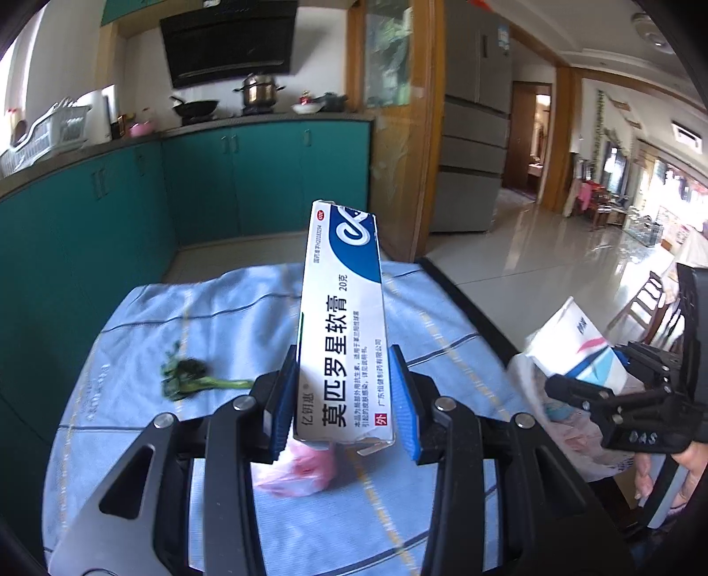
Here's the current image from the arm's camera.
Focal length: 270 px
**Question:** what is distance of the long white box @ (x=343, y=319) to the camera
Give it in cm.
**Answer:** The long white box @ (x=343, y=319) is at a depth of 12.0 centimetres.

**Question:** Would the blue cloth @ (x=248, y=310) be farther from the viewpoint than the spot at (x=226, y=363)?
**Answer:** yes

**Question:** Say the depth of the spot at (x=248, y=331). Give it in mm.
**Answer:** The camera sees the spot at (x=248, y=331) at a depth of 312 millimetres.

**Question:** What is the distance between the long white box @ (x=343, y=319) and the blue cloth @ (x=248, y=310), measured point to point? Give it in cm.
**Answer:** The Euclidean distance from the long white box @ (x=343, y=319) to the blue cloth @ (x=248, y=310) measures 25.8 centimetres.

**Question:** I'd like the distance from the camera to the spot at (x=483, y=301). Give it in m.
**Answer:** From where the picture was taken, the spot at (x=483, y=301) is about 1.235 metres away.

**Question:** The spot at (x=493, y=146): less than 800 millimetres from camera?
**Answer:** no

